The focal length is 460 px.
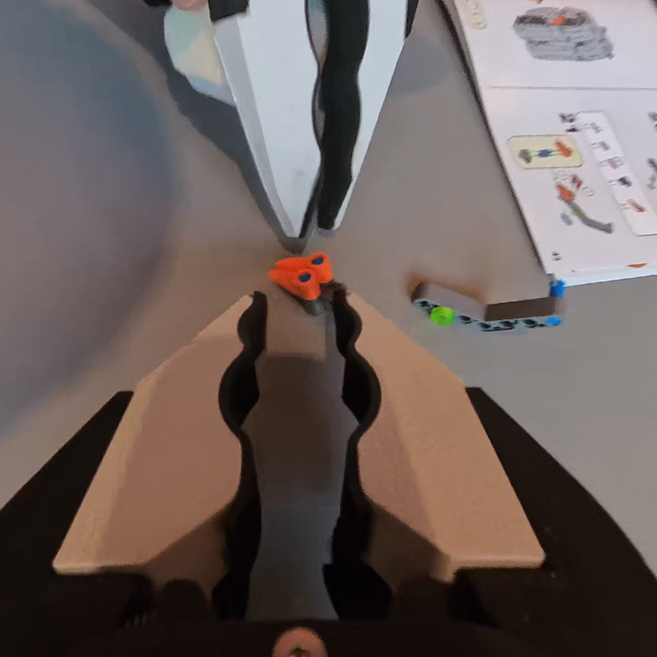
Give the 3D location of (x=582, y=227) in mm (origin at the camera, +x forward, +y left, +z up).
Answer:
(206, -109, 44)

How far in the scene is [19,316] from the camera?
147 mm

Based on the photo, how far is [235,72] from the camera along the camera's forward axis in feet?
0.416

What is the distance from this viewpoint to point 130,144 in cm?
18.1

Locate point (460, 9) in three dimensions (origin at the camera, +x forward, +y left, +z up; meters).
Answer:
(0.235, -0.065, 0.158)

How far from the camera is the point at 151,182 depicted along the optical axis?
0.176 meters

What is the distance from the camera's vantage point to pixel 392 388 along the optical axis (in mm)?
96

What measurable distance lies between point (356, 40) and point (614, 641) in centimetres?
15.8

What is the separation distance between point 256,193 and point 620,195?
0.544 feet

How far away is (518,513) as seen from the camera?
0.232ft

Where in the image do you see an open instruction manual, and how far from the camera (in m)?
(601, 145), 0.229 m

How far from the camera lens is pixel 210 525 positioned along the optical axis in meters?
0.067

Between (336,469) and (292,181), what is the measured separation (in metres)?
0.093

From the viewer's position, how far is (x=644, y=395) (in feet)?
0.597
